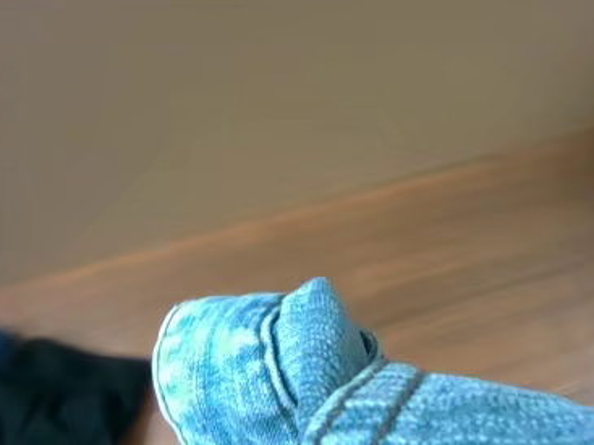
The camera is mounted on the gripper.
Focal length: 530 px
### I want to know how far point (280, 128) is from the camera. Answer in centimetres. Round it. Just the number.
67

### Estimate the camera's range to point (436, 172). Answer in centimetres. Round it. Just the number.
81

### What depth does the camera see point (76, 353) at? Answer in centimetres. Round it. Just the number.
68

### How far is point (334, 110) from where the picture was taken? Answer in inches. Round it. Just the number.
26

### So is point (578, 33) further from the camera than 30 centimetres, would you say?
Yes

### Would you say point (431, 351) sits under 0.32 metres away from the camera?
No

